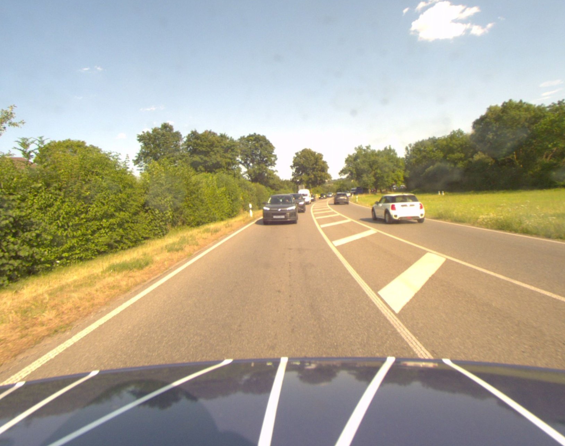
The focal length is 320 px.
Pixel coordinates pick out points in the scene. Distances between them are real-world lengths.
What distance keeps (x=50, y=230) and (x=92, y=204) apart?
154cm

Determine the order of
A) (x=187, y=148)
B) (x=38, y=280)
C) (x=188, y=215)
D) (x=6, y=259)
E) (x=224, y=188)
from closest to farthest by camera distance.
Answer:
1. (x=6, y=259)
2. (x=38, y=280)
3. (x=188, y=215)
4. (x=224, y=188)
5. (x=187, y=148)

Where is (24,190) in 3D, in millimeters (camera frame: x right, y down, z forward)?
(-5978, -774, 7300)

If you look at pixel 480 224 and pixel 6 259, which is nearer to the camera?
pixel 6 259

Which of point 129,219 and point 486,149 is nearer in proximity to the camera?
point 129,219

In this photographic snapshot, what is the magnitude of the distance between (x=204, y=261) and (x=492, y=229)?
11.2m

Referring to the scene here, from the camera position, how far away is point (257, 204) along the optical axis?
120 ft

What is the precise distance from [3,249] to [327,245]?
26.2 ft

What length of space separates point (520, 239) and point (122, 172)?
42.9 ft

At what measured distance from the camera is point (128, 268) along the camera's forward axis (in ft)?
22.6

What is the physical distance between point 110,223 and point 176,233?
5.33 metres

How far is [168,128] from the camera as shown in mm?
61325

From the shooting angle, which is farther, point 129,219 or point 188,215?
point 188,215

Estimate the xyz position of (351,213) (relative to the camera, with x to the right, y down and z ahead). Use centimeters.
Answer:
(545, -80, 2490)

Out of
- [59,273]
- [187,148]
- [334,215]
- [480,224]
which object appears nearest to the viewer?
[59,273]

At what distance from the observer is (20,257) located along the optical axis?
6484 millimetres

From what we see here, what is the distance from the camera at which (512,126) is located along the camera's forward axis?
2311 inches

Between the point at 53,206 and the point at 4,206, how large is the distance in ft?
4.59

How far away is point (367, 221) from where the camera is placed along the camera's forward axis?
17.9 metres

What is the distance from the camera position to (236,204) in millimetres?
24052

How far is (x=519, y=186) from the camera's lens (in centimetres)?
5789

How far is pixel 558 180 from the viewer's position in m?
48.8

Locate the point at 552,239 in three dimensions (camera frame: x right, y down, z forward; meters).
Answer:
(8.06, 0.48, 9.43)
